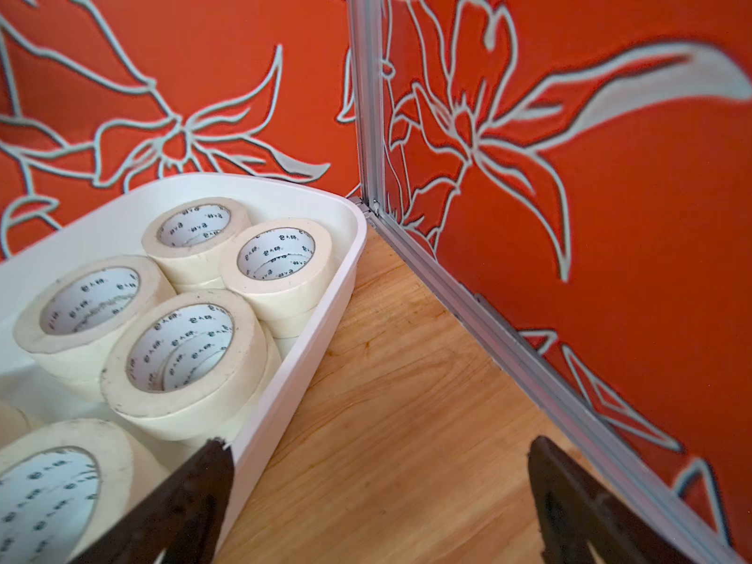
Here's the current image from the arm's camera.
Is it the cream tape roll at 93,300 or the white storage box at 99,236 that's closer to the gripper fingers?
The cream tape roll.
